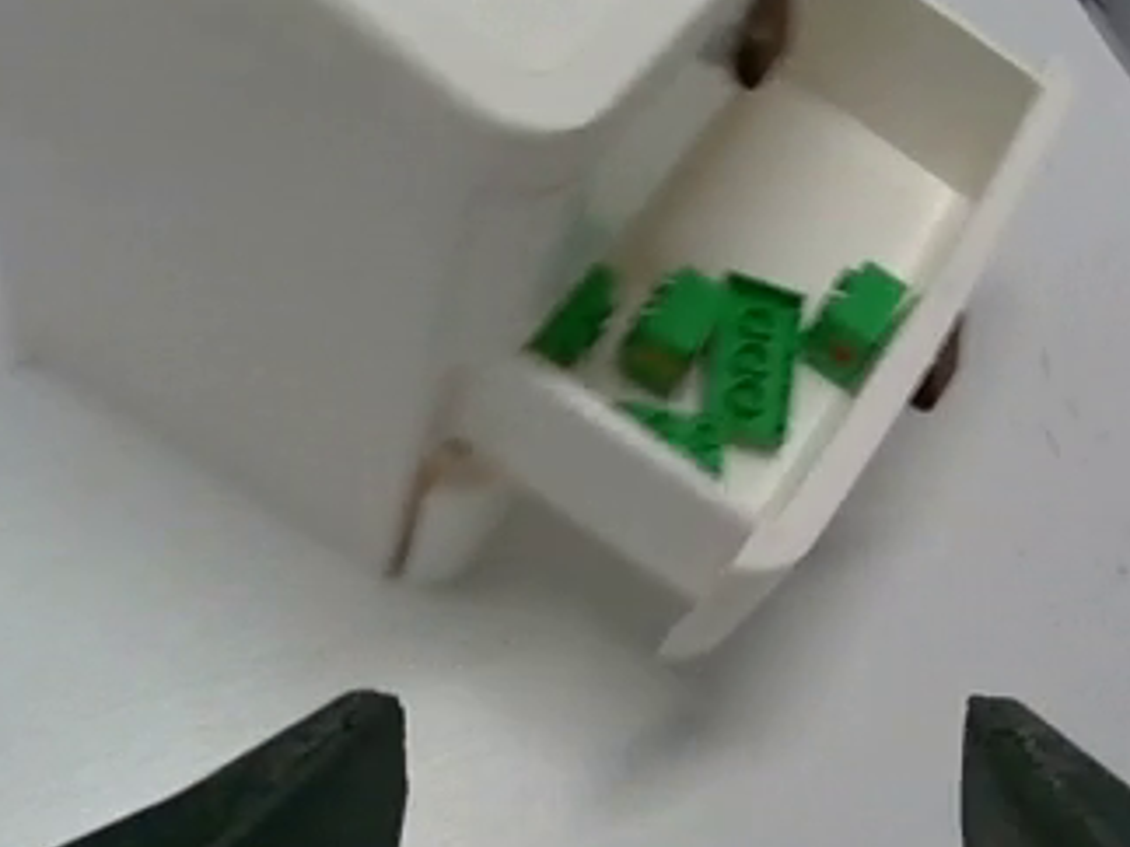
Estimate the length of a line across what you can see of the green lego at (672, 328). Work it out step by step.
Actual span ≈ 4.3 cm
Edges: (637, 382), (707, 277)
Apparent span = √((707 - 637)² + (382 - 277)²) = 126 px
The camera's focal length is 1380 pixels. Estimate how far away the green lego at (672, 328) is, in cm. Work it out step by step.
Depth = focal length · actual span / apparent span = 1380 · 4.3 / 126 = 47.1 cm
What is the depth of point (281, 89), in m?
0.321
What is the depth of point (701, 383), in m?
0.479
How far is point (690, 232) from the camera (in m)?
0.517
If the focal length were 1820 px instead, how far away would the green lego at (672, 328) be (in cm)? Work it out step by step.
Depth = focal length · actual span / apparent span = 1820 · 4.3 / 126 = 62.1 cm
